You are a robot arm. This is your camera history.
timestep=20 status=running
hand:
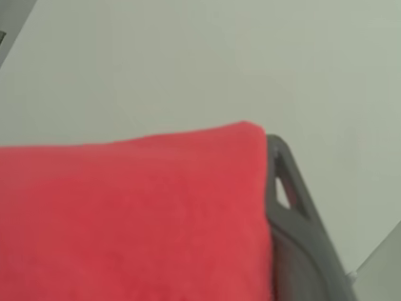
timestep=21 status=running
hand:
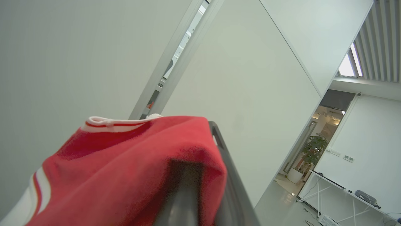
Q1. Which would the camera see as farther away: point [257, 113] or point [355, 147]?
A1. point [355, 147]

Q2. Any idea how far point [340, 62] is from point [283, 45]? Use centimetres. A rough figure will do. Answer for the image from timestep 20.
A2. 12

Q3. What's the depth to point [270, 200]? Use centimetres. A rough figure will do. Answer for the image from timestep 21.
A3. 252

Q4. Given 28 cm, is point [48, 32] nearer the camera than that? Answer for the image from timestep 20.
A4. no

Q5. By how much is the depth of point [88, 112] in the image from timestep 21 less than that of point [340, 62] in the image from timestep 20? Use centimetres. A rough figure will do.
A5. 25

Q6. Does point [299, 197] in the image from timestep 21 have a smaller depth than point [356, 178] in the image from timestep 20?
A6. no

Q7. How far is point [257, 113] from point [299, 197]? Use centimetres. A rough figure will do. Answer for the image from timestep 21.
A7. 344

